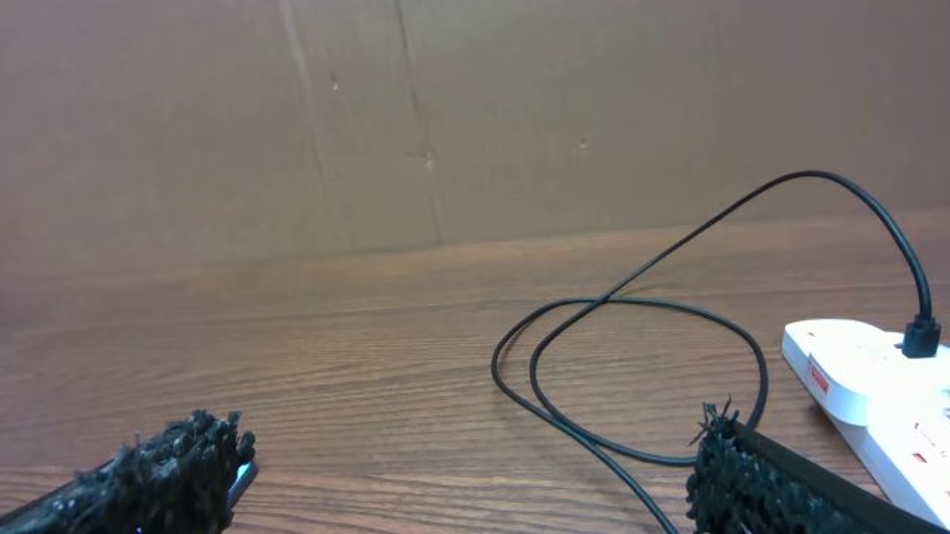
Operator: If the end effector travels 0.31 metres straight along where it's pointed, does it stop short of the white adapter near (879,390)?
[A] No [B] Yes
Robot: A
Operator: If the end effector travels 0.07 metres straight along where it's pointed, does it stop short of the plug near (922,334)?
[A] Yes [B] No
Robot: A
Operator: Do you need to move left to be aligned with the plug near (922,334)?
[A] No [B] Yes
Robot: A
Operator: Give me the side offset to the white adapter near (879,390), measured from the fingertips.
[A] left: 0.217 metres [B] right: 0.217 metres
Robot: B
